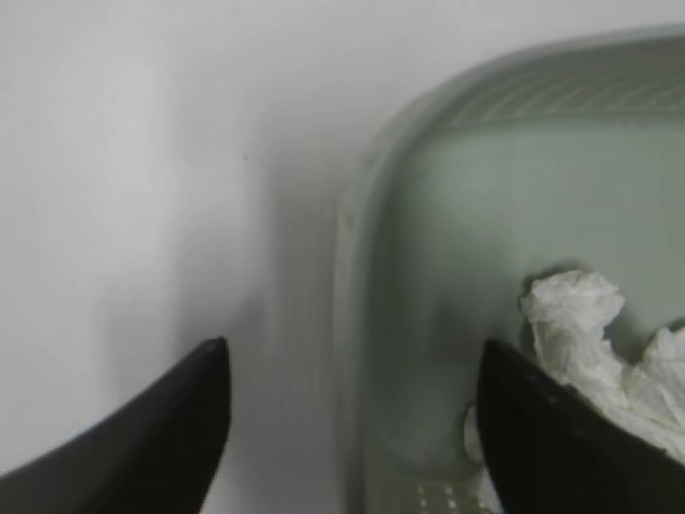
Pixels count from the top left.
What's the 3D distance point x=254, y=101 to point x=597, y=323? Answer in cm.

12.9 centimetres.

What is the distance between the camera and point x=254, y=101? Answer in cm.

16.1 centimetres.

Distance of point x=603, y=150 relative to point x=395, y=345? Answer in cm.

9.3 centimetres.

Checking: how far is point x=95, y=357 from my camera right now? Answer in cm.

16.9 centimetres.

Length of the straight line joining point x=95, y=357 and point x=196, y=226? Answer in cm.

5.3 centimetres.

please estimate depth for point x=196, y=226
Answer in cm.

16.5 centimetres.

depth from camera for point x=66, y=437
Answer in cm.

17.2 centimetres.

